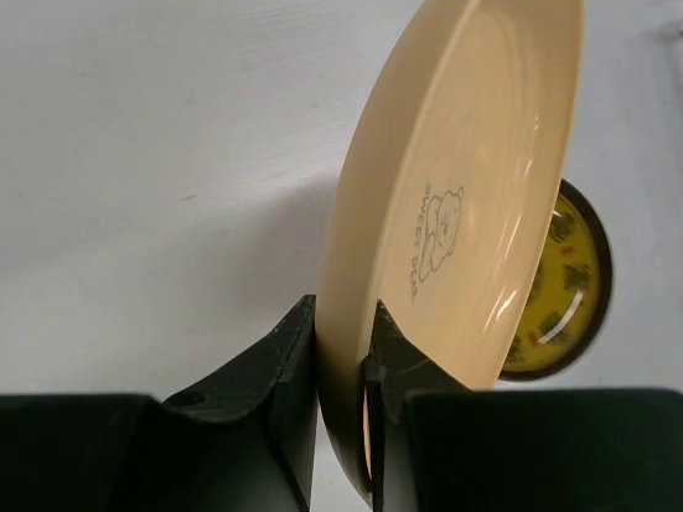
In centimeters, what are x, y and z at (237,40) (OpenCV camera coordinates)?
(-7.0, -14.6, 32.9)

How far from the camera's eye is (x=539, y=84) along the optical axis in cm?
20.7

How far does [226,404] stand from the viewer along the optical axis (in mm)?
71

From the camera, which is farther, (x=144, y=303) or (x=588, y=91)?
(x=588, y=91)

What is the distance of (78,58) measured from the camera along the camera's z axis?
30.5 centimetres

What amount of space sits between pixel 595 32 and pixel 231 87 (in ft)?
1.014

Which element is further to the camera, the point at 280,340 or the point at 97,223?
the point at 97,223

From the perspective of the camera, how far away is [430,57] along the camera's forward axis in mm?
97

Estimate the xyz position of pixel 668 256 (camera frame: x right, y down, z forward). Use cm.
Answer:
(28.8, 0.0, 41.3)

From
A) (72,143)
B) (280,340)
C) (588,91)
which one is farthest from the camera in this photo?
(588,91)

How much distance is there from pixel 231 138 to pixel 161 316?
12.5 centimetres

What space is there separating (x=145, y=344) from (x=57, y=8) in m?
0.215

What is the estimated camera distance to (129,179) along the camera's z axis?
0.310 meters

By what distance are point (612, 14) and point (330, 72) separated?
26.2 centimetres

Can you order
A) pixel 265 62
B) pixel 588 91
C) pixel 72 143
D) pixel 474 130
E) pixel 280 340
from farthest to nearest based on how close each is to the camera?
pixel 588 91, pixel 265 62, pixel 72 143, pixel 474 130, pixel 280 340

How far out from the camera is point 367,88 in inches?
13.78

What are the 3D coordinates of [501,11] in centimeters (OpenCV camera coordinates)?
(5.8, -8.8, 17.2)

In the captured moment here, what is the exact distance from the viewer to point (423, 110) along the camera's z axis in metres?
0.094

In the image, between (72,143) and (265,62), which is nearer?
(72,143)

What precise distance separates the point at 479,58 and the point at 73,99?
0.827 feet

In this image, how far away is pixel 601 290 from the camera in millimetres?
351

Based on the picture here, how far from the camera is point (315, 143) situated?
33.9 centimetres

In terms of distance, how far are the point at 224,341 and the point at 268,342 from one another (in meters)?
0.228
